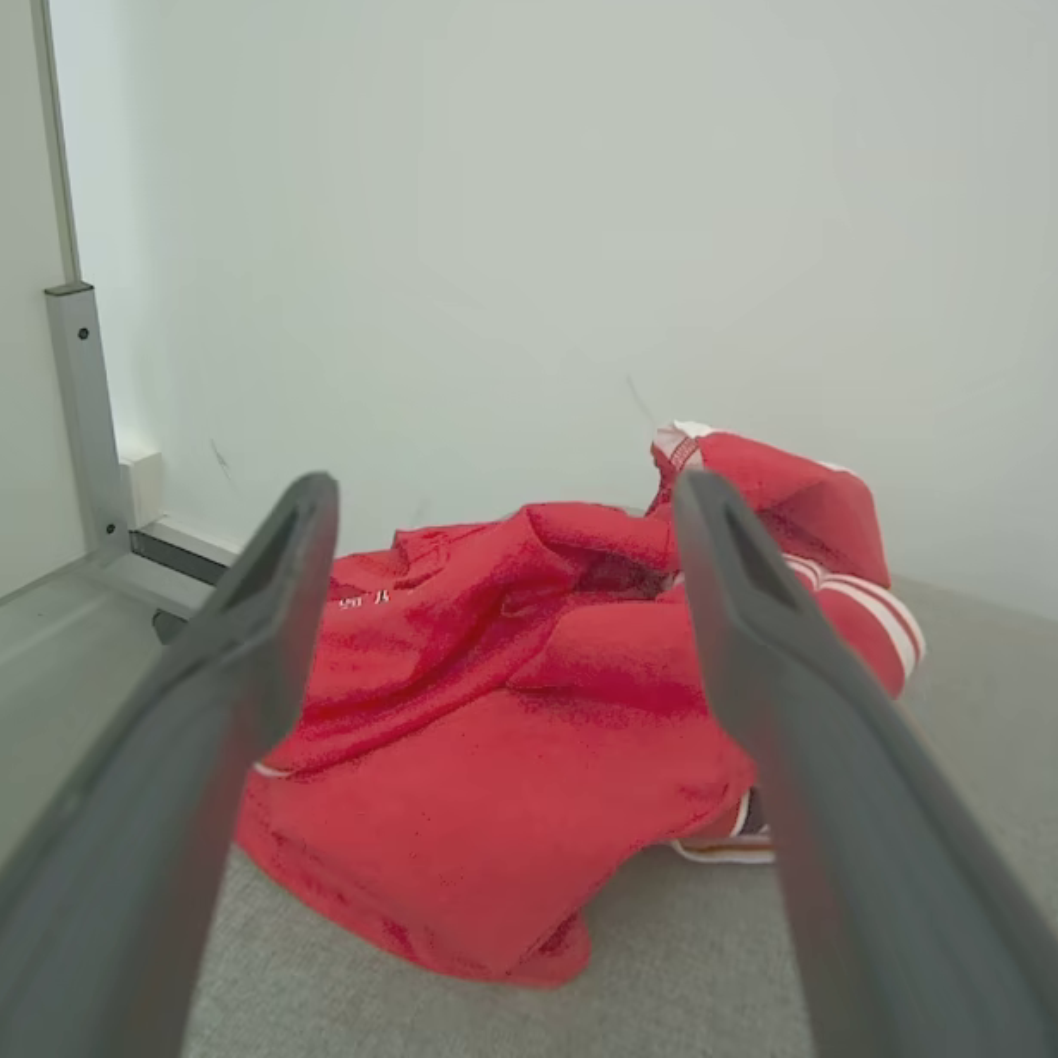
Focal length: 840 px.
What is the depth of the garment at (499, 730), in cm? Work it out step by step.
True size ≈ 22.6 cm
Edges: (305, 900), (808, 461)
Apparent size = sqrt((808 - 305)^2 + (900 - 461)^2) = 668 px
Depth = focal length * true size / apparent size = 840 * 22.6 / 668 = 28.4 cm
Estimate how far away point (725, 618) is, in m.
0.096
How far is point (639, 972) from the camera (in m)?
0.258
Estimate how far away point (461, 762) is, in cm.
26.5
